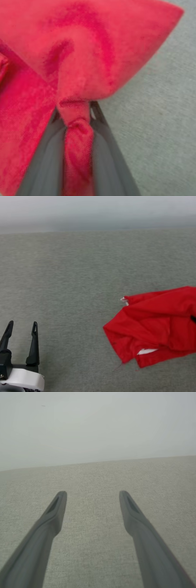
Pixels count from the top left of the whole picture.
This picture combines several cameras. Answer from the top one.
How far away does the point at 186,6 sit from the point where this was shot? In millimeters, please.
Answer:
220 mm.
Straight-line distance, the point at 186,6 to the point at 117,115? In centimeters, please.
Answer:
16.6 cm.
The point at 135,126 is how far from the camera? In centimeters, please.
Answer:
17.4 cm.
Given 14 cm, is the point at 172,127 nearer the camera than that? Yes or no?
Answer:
No.
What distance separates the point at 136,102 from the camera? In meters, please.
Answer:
0.179 m.
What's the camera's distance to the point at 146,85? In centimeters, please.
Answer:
18.4 cm.
